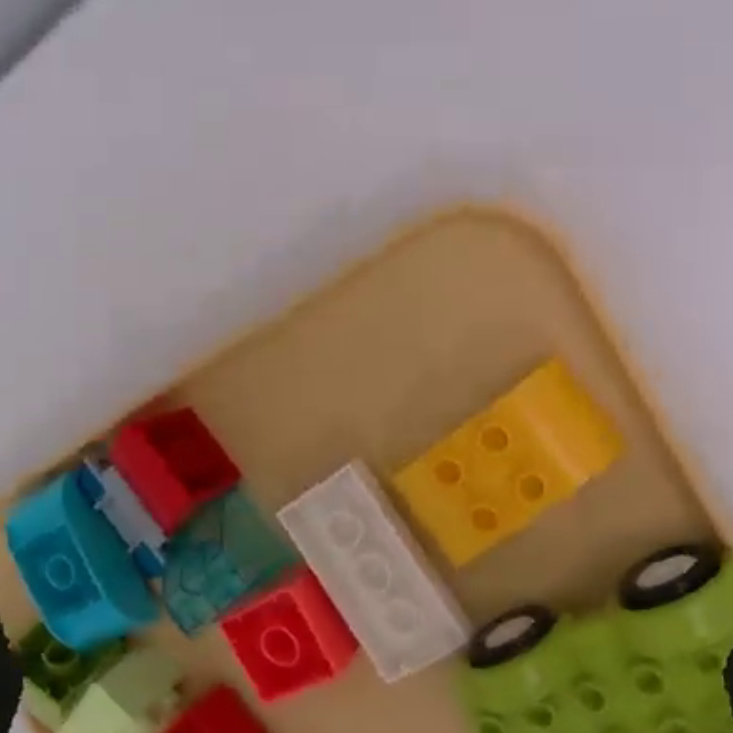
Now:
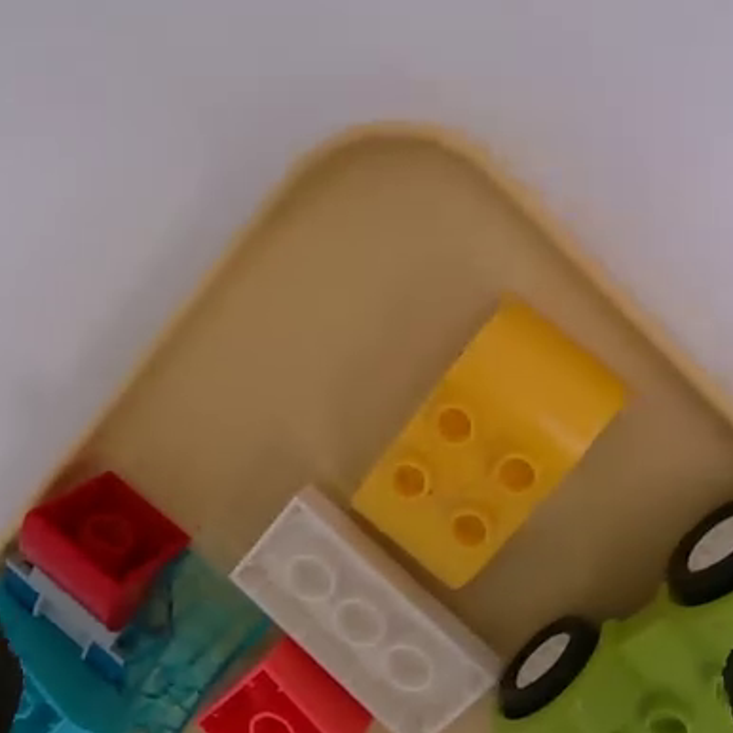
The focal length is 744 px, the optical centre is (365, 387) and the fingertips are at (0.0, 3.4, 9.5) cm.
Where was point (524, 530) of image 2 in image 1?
[523, 531]
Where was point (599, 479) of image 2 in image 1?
[585, 507]
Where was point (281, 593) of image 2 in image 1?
[315, 537]
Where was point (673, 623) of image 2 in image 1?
[613, 623]
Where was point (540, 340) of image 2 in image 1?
[571, 394]
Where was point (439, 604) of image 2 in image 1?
[437, 575]
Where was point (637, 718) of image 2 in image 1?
[569, 687]
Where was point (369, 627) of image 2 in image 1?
[378, 579]
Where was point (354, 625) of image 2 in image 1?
[366, 575]
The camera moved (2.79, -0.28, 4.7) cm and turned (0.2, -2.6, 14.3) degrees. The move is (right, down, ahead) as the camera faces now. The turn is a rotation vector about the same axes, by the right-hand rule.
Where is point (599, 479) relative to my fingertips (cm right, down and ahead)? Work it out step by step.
Match in image 1: (585, 507)
Lens distortion: small
Without the rotation = (585, 507) rotated by (-0.2, 2.6, -14.3) degrees = (646, 448)
Disparity in x = 646 - 599 = 47 px
Pixels from centre = 646 - 365 = 281 px
Depth = (focal length * move right - pixels from centre * move ahead) / disparity = (744 * 2.79 - 281 * 4.7) / 47 = (2075.76 - 1320.7) / 47 = 755.06 / 47 = 16.1 cm
Right of the camera = (x - centre x) * depth / focal length = (599 - 365) * 16.1 / 744 = 5.1 cm
Down from the camera = (y - centre y) * depth / focal length = (479 - 387) * 16.1 / 744 = 2.0 cm
Offset = (right, down, depth) - fingertips = (5.1, 2.0, 16.1) - (0.0, 3.4, 9.5) = (5.1, -1.4, 6.6) cm
Would closing now pinch that exact spot? no
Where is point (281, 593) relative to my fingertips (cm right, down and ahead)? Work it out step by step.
Match in image 1: (315, 537)
Lens distortion: small
Without the rotation = (315, 537) rotated by (-0.2, 2.6, -14.3) degrees = (387, 543)
Disparity in x = 387 - 281 = 106 px
Pixels from centre = 387 - 365 = 22 px
Depth = (focal length * move right - pixels from centre * move ahead) / disparity = (744 * 2.79 - 22 * 4.7) / 106 = (2075.76 - 103.4) / 106 = 1972.36 / 106 = 18.6 cm
Right of the camera = (x - centre x) * depth / focal length = (281 - 365) * 18.6 / 744 = -2.1 cm
Down from the camera = (y - centre y) * depth / focal length = (593 - 387) * 18.6 / 744 = 5.2 cm
Offset = (right, down, depth) - fingertips = (-2.1, 5.2, 18.6) - (0.0, 3.4, 9.5) = (-2.1, 1.8, 9.1) cm
Would closing now pinch that exact spot? no
